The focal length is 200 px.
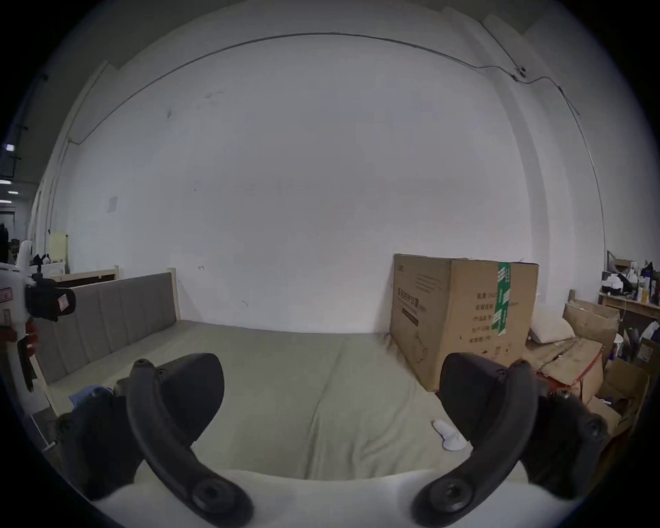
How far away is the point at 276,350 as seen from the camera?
0.90 meters

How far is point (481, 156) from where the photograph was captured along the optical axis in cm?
107.0

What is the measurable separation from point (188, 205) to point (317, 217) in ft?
3.08

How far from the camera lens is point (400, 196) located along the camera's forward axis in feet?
3.62

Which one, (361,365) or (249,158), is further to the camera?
(249,158)

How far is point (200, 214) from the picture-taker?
1.12 m

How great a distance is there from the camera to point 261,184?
1101 mm

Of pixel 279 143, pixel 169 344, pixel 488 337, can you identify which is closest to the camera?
pixel 488 337

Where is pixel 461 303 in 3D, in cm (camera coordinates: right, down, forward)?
(42.9, 12.7, 53.7)

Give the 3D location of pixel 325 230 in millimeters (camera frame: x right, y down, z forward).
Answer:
(-26, -195, 1120)

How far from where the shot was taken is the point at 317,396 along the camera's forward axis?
1.897 feet

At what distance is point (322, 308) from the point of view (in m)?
1.15

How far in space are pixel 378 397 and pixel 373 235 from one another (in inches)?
33.26

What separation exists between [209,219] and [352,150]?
1025 millimetres

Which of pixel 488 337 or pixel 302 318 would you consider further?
pixel 302 318

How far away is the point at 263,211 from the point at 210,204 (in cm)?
40.5

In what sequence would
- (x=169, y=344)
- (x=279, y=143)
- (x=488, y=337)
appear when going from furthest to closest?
(x=279, y=143), (x=169, y=344), (x=488, y=337)

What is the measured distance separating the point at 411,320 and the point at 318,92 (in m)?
1.57

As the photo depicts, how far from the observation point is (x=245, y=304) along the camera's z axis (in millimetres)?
1152

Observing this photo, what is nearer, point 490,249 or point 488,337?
point 488,337

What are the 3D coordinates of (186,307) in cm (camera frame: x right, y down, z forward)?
(-104.5, 31.4, 115.9)

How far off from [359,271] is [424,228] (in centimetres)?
49.5

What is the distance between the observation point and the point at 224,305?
1154 millimetres
